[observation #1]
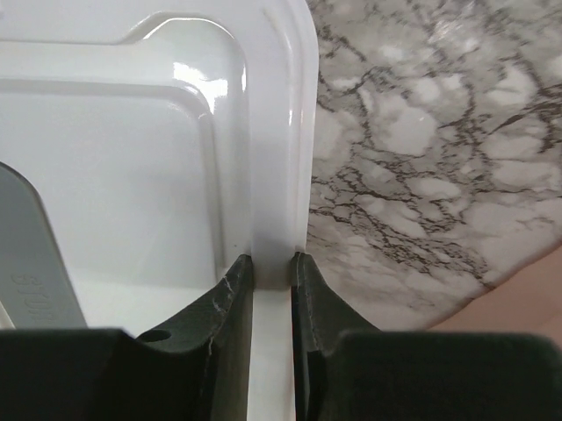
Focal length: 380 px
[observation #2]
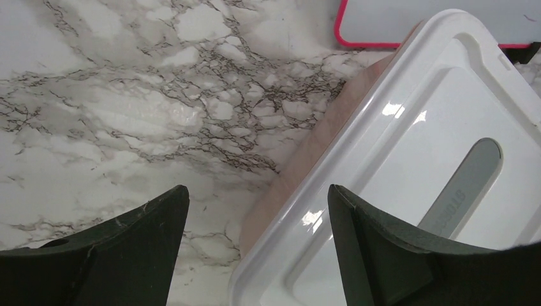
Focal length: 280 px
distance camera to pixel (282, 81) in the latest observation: 34 centimetres
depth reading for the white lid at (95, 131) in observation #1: 14 centimetres
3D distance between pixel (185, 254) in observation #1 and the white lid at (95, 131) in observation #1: 6 centimetres
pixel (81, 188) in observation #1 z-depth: 15 centimetres
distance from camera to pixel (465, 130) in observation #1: 16 centimetres
